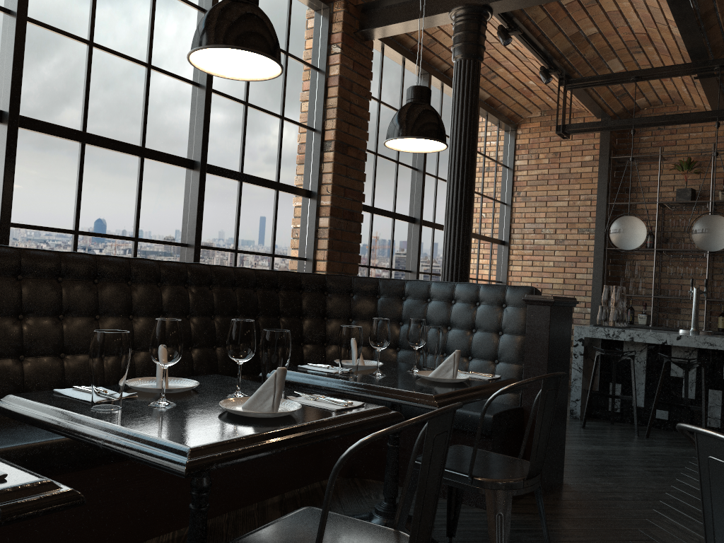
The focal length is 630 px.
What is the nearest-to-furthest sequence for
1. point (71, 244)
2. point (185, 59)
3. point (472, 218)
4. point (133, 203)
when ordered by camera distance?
point (71, 244) < point (133, 203) < point (185, 59) < point (472, 218)

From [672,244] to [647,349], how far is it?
224 centimetres

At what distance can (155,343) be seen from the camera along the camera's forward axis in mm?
1744

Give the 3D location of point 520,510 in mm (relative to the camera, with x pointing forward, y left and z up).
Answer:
(3333, -844, -1272)

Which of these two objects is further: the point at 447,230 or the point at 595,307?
the point at 595,307

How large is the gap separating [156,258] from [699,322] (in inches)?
256

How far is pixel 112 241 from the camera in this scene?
12.2 feet

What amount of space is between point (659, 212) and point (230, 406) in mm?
7447

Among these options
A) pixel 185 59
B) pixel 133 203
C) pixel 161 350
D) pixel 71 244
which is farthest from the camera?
pixel 185 59

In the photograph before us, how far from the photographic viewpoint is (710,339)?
17.8ft

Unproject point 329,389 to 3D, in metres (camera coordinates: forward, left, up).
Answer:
(2.46, 0.13, -0.46)

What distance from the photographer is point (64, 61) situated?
3.43m

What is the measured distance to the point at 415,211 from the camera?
6.57m

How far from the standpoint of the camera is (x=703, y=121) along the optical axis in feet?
19.5

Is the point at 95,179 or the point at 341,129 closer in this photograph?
the point at 95,179

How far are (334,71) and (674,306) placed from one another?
5.26m

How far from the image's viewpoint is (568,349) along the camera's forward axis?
12.8ft

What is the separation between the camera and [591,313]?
7886mm

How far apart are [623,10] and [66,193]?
474cm

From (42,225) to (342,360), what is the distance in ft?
6.29

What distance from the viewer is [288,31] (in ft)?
16.0

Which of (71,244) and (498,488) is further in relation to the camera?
(71,244)

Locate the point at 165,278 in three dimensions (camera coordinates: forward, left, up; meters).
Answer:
(3.35, 1.05, -0.04)
